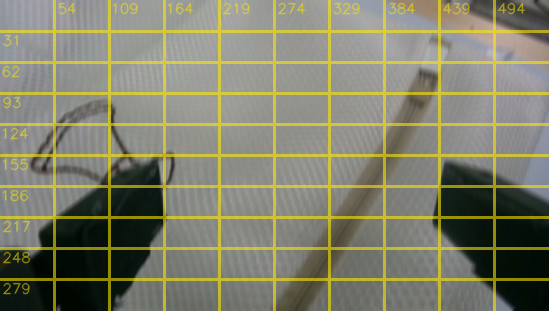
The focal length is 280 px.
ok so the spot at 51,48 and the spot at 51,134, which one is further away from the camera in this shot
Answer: spot at 51,48
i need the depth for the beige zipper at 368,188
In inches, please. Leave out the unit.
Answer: 5.8
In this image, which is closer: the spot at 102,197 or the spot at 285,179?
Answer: spot at 102,197
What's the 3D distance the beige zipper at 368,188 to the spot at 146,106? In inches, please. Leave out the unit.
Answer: 5.3
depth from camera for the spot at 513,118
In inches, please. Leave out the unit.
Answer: 6.5
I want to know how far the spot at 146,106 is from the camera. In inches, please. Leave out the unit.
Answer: 6.6
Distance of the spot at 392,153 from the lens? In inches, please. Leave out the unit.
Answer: 6.1
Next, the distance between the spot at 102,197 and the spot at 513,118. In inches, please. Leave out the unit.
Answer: 8.2
